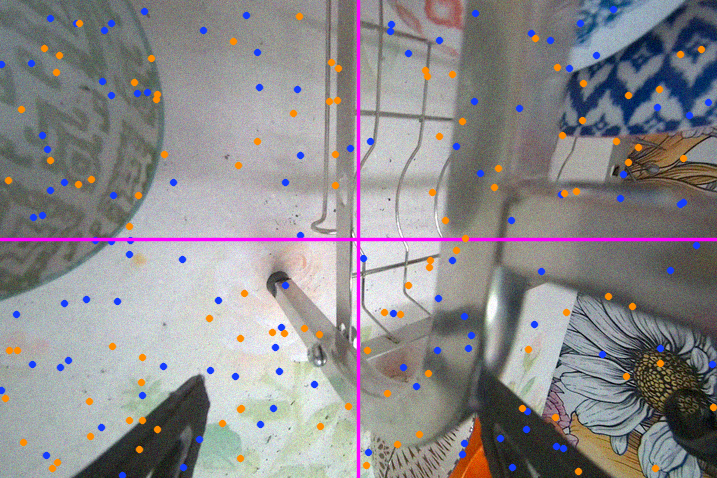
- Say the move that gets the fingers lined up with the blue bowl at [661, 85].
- 5.4 inches to the right and 3.5 inches up, roughly.
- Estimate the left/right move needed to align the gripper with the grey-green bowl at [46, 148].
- Approximately 4.8 inches to the left.
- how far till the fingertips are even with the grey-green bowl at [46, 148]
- 2.3 inches from the fingertips.
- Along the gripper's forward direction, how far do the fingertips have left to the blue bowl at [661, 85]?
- 2.7 inches ahead.
